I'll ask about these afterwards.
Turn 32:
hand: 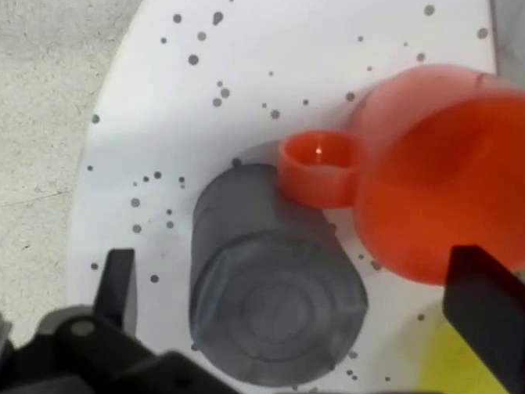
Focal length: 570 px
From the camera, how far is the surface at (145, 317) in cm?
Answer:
Approx. 20.6 centimeters
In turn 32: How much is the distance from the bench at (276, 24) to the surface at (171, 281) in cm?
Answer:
Approx. 9.4 centimeters
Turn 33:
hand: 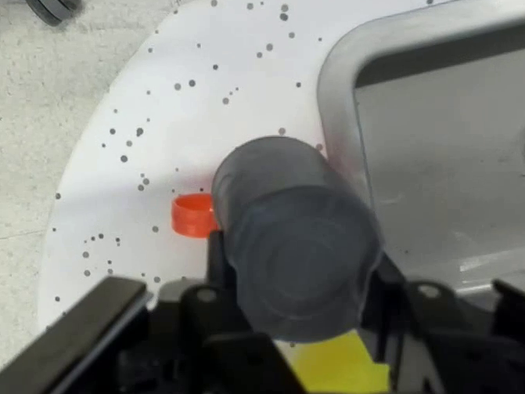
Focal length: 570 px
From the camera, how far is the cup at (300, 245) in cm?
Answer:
Approx. 15.2 centimeters
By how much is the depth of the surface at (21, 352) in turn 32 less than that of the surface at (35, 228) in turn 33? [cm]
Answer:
74.4 centimeters
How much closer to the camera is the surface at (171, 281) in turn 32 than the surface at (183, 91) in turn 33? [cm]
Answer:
4.7 centimeters
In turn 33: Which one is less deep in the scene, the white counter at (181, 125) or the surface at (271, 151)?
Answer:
The surface at (271, 151)
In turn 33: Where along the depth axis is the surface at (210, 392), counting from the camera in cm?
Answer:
Approx. 10.0 centimeters
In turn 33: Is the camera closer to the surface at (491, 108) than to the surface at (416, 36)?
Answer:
No
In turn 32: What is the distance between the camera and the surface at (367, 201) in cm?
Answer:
Approx. 15.4 centimeters
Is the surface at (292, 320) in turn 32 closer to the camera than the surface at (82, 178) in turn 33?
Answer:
Yes
